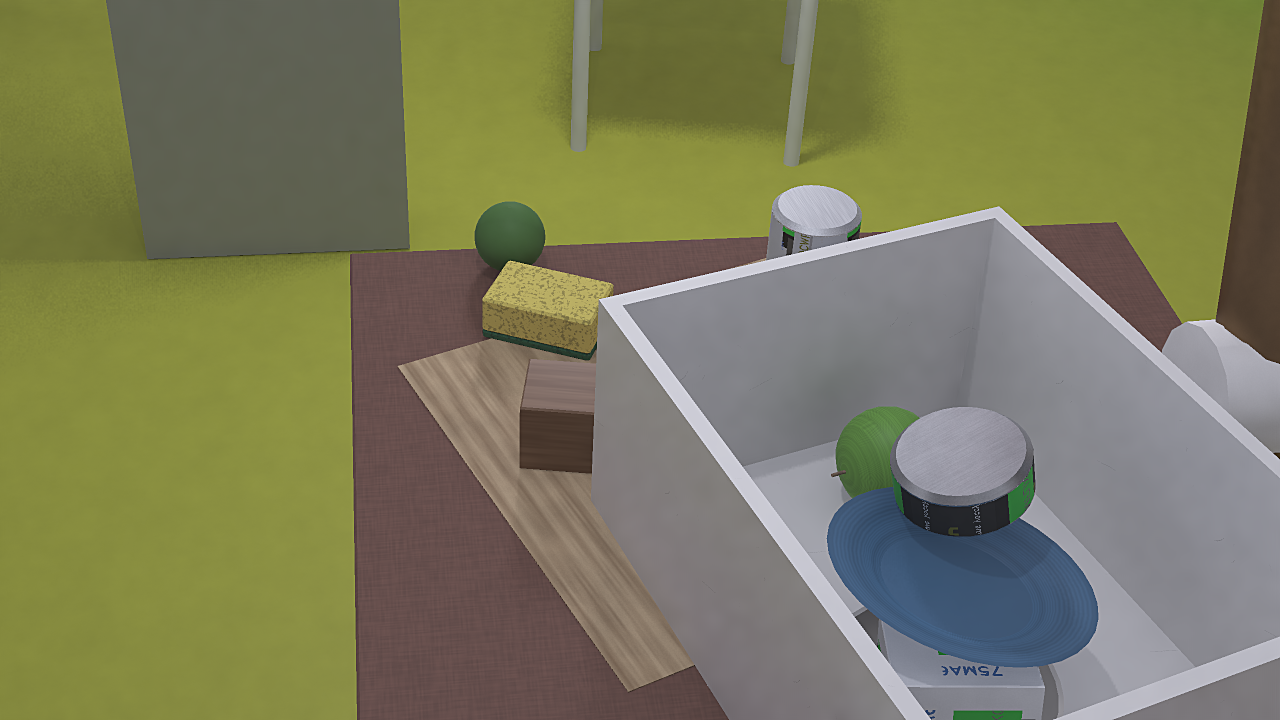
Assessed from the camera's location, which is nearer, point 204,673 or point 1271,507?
point 1271,507

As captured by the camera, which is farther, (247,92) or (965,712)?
(247,92)

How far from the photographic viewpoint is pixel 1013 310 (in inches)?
45.65

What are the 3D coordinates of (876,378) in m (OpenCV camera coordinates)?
(0.167, 0.013, 1.200)

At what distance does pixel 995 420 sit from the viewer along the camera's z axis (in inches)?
40.64

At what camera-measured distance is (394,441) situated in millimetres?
1204

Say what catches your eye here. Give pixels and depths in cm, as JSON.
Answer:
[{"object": "ball", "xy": [509, 235], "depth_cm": 133.4}, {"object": "block", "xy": [558, 416], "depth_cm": 115.4}]

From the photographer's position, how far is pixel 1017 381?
1.175m

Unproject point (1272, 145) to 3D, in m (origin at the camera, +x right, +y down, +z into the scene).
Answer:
(0.380, -0.129, 1.021)

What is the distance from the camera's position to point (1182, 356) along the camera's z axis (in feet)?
3.650

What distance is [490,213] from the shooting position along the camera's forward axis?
134.5 centimetres

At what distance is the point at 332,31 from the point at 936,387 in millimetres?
1518

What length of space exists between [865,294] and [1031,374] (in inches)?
5.01

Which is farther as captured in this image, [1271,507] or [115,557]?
[115,557]

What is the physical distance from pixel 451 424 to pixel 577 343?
120 millimetres

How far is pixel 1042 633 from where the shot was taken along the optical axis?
966mm

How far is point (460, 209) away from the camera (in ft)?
9.383

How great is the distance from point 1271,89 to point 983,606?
1.158 feet
